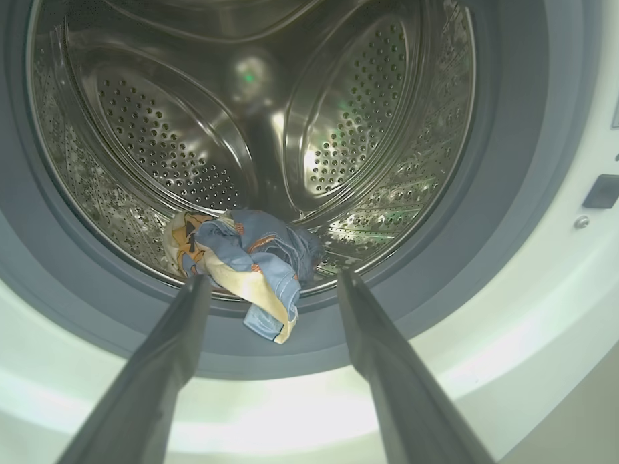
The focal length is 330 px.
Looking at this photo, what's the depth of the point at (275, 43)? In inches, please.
17.3 in
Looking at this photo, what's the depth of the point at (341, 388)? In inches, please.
11.1 in
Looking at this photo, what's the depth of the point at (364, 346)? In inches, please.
3.1 in
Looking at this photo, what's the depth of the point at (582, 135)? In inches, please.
7.4 in
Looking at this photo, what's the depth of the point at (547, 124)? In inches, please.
7.0 in
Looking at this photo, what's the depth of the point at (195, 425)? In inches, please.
10.6 in
